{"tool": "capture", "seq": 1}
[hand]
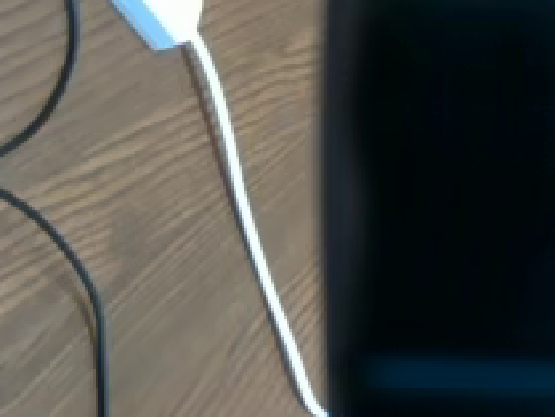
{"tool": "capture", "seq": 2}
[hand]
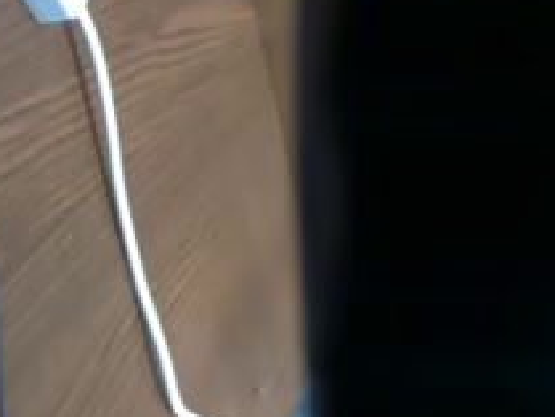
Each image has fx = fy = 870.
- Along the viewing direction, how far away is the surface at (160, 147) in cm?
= 70.0
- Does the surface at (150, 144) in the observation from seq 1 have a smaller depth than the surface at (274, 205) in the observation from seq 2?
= Yes.
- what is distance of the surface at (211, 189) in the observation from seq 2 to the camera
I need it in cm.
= 78.8
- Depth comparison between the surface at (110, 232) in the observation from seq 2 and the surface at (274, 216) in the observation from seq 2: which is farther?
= surface at (274, 216) in the observation from seq 2
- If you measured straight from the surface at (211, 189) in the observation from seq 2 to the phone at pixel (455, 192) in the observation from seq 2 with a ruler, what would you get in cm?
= 74.6
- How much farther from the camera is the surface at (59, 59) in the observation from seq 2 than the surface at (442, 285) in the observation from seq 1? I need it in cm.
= 53.5
